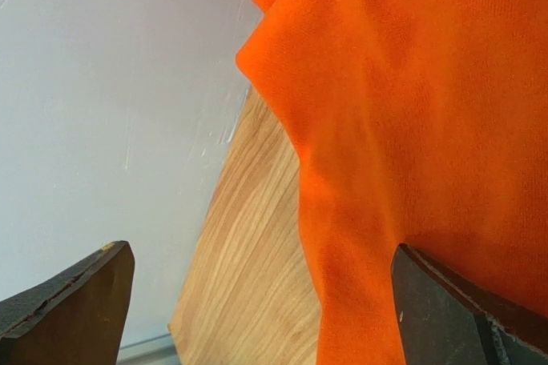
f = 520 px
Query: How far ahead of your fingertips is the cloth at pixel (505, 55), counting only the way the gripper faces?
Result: 0.6 inches
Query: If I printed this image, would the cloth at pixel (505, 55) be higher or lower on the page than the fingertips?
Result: higher
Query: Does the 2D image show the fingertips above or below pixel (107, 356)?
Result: above
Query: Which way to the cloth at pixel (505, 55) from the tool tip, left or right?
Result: right
